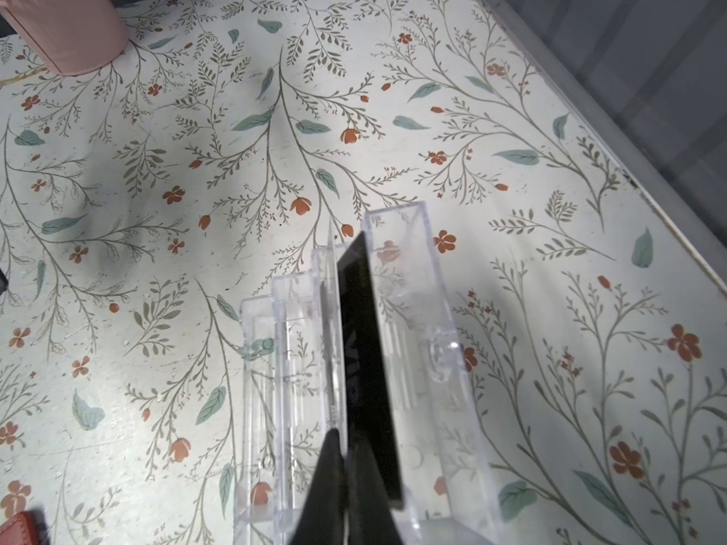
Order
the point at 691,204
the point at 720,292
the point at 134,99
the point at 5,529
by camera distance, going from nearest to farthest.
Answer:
the point at 5,529 < the point at 720,292 < the point at 691,204 < the point at 134,99

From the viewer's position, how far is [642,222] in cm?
22.7

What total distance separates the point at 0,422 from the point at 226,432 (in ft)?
0.476

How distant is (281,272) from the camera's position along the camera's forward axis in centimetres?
22.2

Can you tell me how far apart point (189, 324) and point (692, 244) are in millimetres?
339

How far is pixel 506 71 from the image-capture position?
0.950 ft

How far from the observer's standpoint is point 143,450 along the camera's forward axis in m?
0.181

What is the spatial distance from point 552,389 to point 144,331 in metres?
0.257

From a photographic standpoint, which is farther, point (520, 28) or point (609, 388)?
point (520, 28)

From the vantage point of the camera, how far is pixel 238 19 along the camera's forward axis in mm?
338

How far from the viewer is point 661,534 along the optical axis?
0.531 feet

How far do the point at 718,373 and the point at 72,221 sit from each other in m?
0.446

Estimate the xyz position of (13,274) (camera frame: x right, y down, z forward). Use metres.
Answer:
(-0.263, 0.001, 0.228)

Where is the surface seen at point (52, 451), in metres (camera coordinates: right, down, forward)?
(-0.184, 0.099, 0.182)

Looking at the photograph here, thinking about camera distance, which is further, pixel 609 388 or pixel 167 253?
pixel 167 253

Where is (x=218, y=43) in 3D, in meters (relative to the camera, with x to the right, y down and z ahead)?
(-0.151, -0.223, 0.323)

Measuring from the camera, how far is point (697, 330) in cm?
19.8

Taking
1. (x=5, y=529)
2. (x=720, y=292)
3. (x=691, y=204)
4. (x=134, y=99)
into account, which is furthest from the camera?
(x=134, y=99)

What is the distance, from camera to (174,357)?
20.1 cm

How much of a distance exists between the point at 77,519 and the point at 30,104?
357mm

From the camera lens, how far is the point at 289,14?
0.337 m

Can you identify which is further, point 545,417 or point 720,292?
point 720,292

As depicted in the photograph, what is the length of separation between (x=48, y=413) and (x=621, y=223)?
39.2cm
